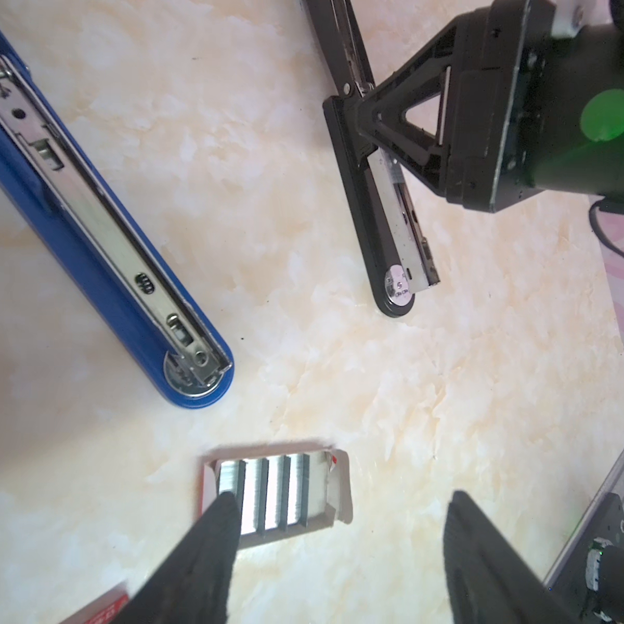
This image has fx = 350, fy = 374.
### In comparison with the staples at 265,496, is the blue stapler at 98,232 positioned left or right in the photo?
left

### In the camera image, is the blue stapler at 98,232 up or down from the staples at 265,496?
up

